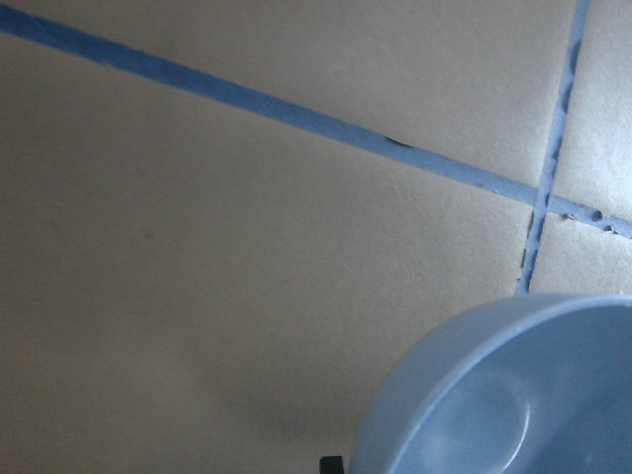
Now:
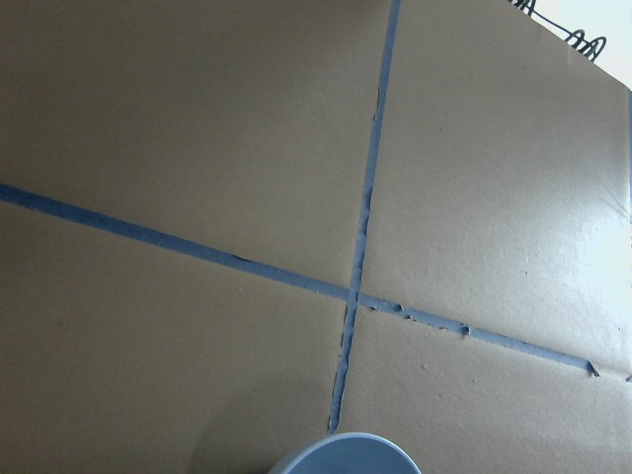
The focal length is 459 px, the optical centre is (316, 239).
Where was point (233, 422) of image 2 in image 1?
[386, 366]
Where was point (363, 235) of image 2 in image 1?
[563, 112]
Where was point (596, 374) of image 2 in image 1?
out of view
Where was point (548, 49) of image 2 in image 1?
out of view
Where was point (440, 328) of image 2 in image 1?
out of view
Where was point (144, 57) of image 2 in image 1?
out of view
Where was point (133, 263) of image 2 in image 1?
[253, 148]
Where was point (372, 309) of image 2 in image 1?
[565, 217]
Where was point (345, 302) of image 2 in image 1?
[531, 208]
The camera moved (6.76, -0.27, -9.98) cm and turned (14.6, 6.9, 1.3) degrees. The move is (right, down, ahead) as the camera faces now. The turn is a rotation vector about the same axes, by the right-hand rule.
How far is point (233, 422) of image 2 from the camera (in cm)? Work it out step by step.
Same point in image 1: (386, 366)
Lens distortion: small
With the camera's turn undone = (386, 366) rotated by (-14.6, -6.9, -1.3) degrees = (339, 501)
Shift in x = 339 − 233 = 106 px
Pixels from centre = 339 − 316 = 23 px
Depth = (focal length × move right − pixels from centre × move ahead) ÷ shift = (459 × 6.76 − 23 × (-9.98)) ÷ 106 = (3102.84 − (-229.54)) ÷ 106 = 3332.38 ÷ 106 = 31.4 cm
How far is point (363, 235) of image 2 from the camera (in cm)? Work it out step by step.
Same point in image 1: (563, 112)
Lens distortion: small
With the camera's turn undone = (563, 112) rotated by (-14.6, -6.9, -1.3) degrees = (487, 231)
Shift in x = 487 − 363 = 124 px
Pixels from centre = 487 − 316 = 171 px
Depth = (focal length × move right − pixels from centre × move ahead) ÷ shift = (459 × 6.76 − 171 × (-9.98)) ÷ 124 = (3102.84 − (-1706.58)) ÷ 124 = 4809.42 ÷ 124 = 38.8 cm
